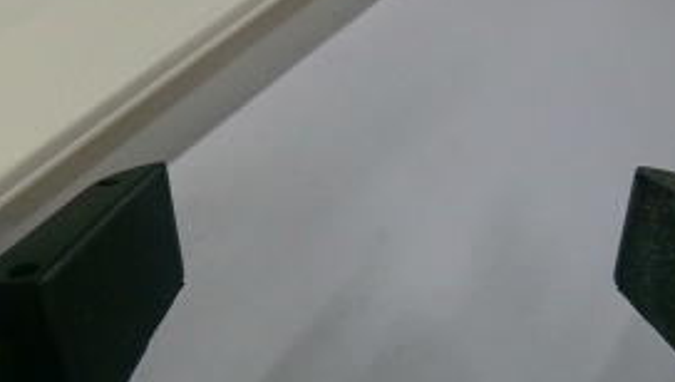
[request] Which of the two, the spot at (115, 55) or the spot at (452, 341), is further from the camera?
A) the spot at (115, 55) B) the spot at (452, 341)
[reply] A
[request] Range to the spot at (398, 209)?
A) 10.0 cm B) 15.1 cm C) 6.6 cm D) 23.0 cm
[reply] B
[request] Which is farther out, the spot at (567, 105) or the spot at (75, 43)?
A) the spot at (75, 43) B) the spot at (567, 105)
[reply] A
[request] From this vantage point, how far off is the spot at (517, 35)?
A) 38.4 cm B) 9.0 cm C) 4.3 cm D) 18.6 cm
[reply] D
